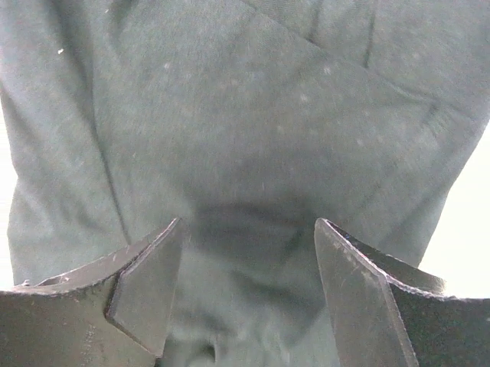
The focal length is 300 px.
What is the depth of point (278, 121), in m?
0.15
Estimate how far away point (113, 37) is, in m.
0.16
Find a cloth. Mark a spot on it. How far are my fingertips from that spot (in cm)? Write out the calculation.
Where the fingertips would meet: pixel (248, 224), depth: about 14.9 cm
Cloth: pixel (245, 115), depth: about 15.6 cm
Ahead = object depth - fingertip depth = 15.6 - 14.9 = 0.7 cm
Right of the fingertips: about -0.2 cm
Down from the fingertips: about -5.6 cm
Total distance = sqrt(ahead^2 + right^2 + down^2) = sqrt(0.7^2 + (-0.2)^2 + (-5.6)^2) = 5.6 cm
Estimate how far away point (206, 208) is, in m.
0.18
